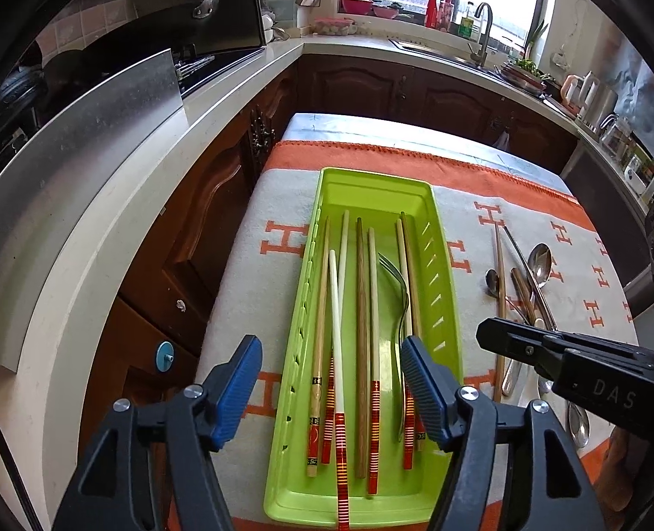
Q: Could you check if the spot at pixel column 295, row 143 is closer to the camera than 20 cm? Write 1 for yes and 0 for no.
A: 0
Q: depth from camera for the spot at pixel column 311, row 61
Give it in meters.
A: 0.631 m from the camera.
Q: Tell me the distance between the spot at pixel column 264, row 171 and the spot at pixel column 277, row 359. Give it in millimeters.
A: ~245 mm
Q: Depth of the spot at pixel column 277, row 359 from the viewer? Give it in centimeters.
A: Close to 19.3 cm.
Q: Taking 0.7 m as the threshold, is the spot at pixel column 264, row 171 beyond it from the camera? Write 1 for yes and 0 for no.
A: 0
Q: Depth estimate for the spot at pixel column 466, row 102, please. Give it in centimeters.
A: Looks like 66.3 cm.
